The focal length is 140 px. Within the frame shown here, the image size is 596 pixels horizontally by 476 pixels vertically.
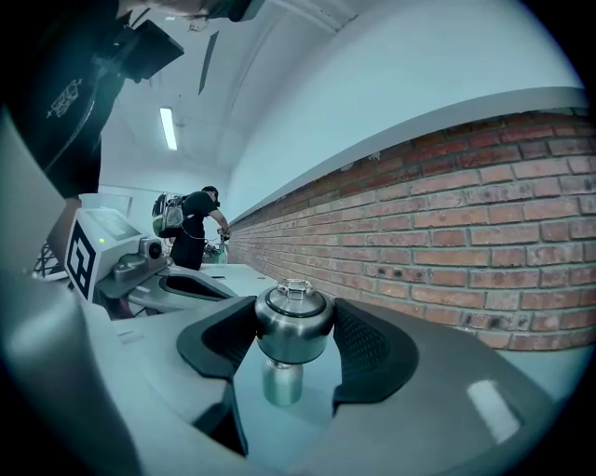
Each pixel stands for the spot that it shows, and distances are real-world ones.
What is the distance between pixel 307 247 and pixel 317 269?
14.3 centimetres

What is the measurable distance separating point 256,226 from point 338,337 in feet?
5.317

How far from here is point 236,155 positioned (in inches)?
116.54

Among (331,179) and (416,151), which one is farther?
(331,179)

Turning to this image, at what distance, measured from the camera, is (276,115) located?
1.127 meters

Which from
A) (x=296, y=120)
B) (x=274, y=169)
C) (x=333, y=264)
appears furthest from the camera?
(x=274, y=169)

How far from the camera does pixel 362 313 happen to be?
65 millimetres

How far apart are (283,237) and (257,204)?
487 millimetres

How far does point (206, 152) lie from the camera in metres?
2.789

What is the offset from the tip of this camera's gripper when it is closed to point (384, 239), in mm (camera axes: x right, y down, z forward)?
(320, -40, 351)

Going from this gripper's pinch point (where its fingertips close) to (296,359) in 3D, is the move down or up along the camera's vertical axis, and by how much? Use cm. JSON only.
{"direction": "down", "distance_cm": 2.7}

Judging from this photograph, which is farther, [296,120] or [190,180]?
[190,180]

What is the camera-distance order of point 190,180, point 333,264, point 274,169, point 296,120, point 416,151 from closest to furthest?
point 416,151
point 333,264
point 296,120
point 274,169
point 190,180

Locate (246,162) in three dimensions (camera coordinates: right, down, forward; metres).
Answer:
(-0.771, -1.116, 1.910)

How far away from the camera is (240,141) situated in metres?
2.496

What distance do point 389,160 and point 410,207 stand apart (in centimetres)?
20.5

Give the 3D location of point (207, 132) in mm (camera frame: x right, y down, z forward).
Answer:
(-1806, -2077, 2137)

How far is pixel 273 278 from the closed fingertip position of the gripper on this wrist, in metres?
1.091

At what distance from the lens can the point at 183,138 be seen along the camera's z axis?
7.128 feet

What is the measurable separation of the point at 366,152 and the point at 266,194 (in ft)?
2.535

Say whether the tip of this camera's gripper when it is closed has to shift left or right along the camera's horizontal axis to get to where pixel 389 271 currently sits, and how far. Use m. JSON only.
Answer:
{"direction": "right", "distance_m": 0.329}

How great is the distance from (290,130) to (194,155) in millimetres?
3499

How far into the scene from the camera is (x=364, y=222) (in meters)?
0.528

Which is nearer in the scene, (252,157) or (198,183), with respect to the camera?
(252,157)

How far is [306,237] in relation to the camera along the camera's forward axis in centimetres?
82.1

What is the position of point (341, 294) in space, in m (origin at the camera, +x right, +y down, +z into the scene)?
(0.197, 0.263, 0.584)

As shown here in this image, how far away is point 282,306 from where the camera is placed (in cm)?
7.5
